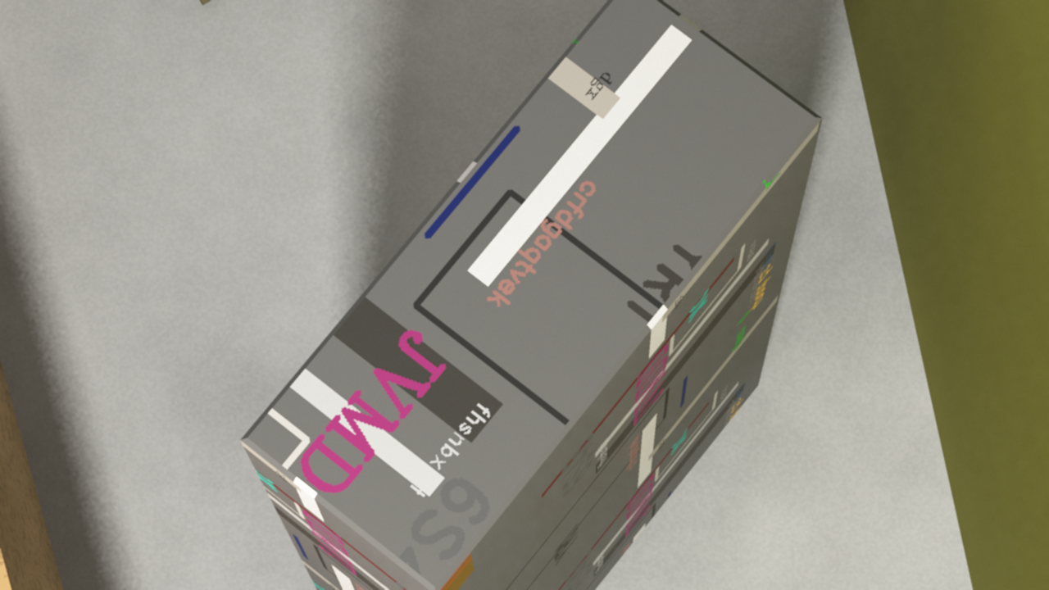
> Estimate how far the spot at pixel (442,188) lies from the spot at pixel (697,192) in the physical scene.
18.5 cm
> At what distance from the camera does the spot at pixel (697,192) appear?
44.1 cm
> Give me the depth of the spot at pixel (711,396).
55.3 cm
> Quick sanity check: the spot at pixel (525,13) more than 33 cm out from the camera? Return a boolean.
True
